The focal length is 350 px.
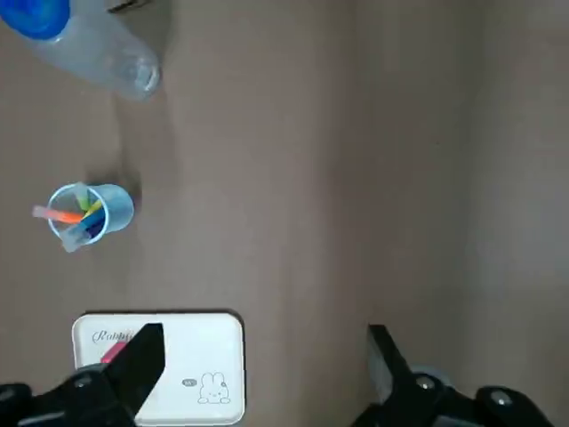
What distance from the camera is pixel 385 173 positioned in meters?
0.597

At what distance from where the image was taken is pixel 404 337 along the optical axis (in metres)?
0.636

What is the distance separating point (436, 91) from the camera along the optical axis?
58.0cm

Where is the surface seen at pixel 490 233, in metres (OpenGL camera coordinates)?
(0.365, -0.027, -0.613)

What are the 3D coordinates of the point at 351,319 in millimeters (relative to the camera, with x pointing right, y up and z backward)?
(120, -185, -630)

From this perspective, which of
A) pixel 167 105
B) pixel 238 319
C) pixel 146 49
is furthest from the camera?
pixel 238 319

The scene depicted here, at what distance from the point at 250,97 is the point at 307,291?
35.1 centimetres

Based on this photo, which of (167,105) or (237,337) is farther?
(237,337)

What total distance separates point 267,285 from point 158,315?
205mm

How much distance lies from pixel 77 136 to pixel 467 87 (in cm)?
66.6

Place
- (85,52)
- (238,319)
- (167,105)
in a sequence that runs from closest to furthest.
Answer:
1. (85,52)
2. (167,105)
3. (238,319)

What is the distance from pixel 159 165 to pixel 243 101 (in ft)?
0.589

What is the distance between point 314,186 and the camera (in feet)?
1.961

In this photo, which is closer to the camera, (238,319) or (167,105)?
(167,105)

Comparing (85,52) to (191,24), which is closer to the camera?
(85,52)

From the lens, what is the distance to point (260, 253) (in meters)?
0.612

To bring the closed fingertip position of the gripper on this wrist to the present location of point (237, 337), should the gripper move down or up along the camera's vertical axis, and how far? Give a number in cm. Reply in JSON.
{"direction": "down", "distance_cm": 16.7}

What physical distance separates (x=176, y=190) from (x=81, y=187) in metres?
0.144

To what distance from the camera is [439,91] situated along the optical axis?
58.0 cm

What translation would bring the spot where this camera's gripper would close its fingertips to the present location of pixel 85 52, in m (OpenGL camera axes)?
(-0.219, 0.240, -0.232)

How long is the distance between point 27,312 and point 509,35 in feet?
3.179

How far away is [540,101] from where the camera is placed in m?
0.585

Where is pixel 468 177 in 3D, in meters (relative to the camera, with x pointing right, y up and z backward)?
(0.318, 0.072, -0.599)

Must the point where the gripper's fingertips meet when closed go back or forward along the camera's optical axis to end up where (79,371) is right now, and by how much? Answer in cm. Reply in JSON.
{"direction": "back", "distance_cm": 5.2}

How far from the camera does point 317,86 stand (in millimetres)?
577

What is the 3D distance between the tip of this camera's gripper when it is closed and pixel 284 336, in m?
0.505

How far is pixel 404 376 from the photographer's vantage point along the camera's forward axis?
0.103 metres
